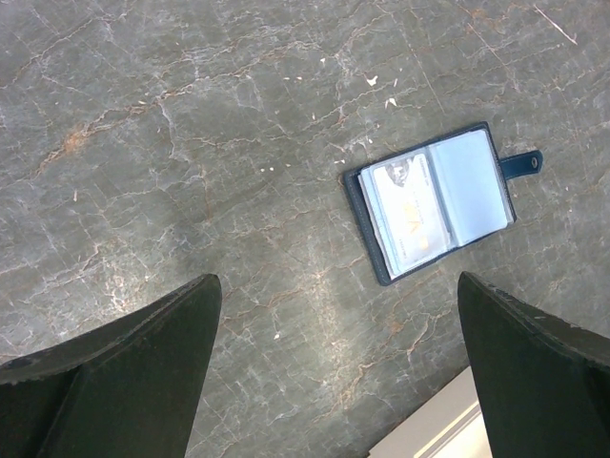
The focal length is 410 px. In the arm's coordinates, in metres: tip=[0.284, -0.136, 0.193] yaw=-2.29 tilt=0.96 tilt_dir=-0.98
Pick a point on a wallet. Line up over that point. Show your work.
Wallet: at (427, 196)
Where the gripper would land: (258, 260)
Gap right in the image ≈ 0.146 m
Gap up in the image ≈ 0.053 m
Image right, in the arm's axes = (cos(yaw), sin(yaw)) = (cos(-2.29), sin(-2.29)) = (-0.659, -0.752)
Image up, in the arm's axes = (-sin(yaw), cos(yaw)) = (0.752, -0.659)
Move = gap right × image right + gap up × image up = 0.146 × (-0.659, -0.752) + 0.053 × (0.752, -0.659) = (-0.056, -0.145) m
Goal = tip + move = (0.284, -0.136) + (-0.056, -0.145) = (0.228, -0.281) m
Length of the move = √((-0.056)² + (-0.145)²) = 0.155 m
Lined up before the move (within 0.02 m)? 0.155 ≥ 0.02, so no
